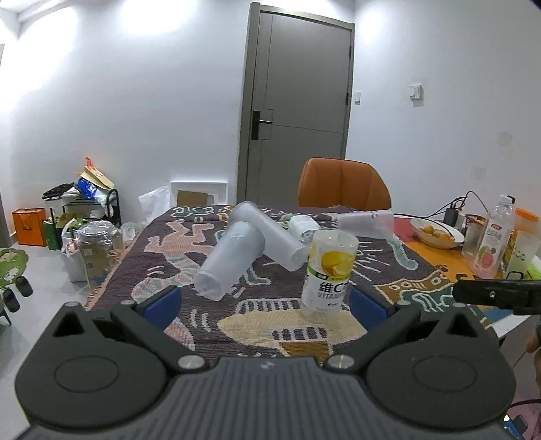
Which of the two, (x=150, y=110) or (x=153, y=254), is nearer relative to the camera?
(x=153, y=254)

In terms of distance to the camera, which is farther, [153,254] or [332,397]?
[153,254]

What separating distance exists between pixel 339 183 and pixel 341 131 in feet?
3.481

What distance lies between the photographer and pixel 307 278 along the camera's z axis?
336mm

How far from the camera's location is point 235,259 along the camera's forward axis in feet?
1.345

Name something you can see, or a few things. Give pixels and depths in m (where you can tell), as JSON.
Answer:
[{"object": "lemon label", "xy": [329, 272], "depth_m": 0.312}, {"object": "patterned cloth", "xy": [389, 268], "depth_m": 0.507}, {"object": "pink drink bottle", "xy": [494, 237]}, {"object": "orange chair", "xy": [343, 184], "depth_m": 1.144}]

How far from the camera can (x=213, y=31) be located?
5.030 feet

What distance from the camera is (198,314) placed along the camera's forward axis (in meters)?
0.338

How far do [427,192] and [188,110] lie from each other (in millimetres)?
1683

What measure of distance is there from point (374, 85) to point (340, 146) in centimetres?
62.6

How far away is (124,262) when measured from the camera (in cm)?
44.0

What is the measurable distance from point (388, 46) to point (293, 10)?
863 millimetres

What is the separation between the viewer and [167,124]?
172.9 cm

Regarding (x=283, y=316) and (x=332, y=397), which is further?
(x=283, y=316)

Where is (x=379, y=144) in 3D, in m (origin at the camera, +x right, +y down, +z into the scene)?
(0.732, -0.511, 1.552)

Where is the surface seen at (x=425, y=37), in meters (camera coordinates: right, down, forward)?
(0.865, -1.027, 0.951)

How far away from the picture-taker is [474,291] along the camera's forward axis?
0.141m

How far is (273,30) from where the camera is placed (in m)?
1.611
